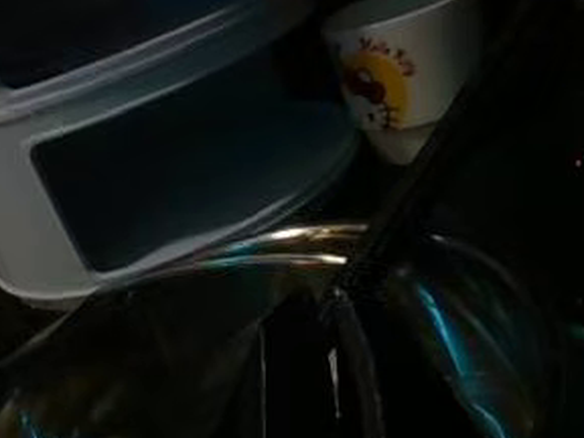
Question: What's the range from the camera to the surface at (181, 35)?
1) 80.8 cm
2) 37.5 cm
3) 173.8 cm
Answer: 2

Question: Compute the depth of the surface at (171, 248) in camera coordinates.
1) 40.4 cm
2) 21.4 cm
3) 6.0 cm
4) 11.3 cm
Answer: 1

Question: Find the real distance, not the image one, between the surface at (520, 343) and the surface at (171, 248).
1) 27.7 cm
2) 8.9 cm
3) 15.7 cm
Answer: 1

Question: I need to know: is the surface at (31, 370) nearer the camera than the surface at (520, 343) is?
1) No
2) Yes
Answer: 1

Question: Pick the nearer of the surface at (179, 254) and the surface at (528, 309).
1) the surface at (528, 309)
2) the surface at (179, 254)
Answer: 1

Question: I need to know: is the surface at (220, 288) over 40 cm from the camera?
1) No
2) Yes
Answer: 1

